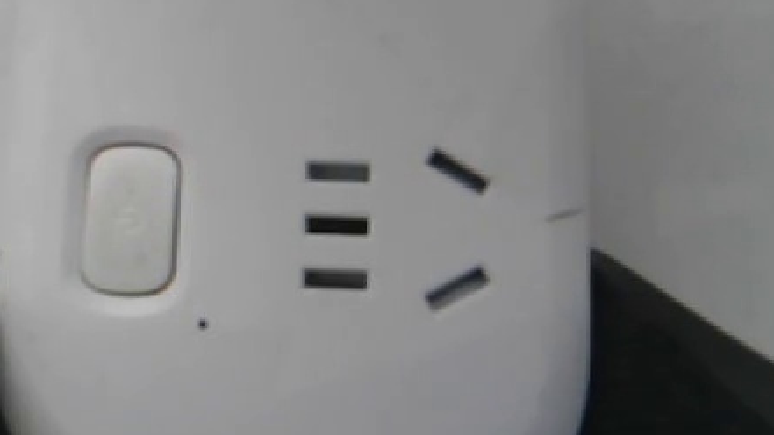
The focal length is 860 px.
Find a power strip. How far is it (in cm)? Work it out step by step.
Position in the image: (293, 279)
Endpoints: (14, 125), (585, 125)
Span in the image = 585 − 14 = 571 px
True span ≈ 6.6 cm
Depth = focal length × true span / span in the image = 860 × 6.6 / 571 = 9.9 cm
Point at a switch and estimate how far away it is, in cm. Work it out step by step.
Position in the image: (134, 179)
Endpoints: (127, 295), (134, 146)
Span in the image = √((134 − 127)² + (295 − 146)²) = 149 px
True span ≈ 1.7 cm
Depth = focal length × true span / span in the image = 860 × 1.7 / 149 = 9.8 cm
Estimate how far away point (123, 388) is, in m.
0.094
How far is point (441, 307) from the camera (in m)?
0.095
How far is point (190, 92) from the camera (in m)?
0.099
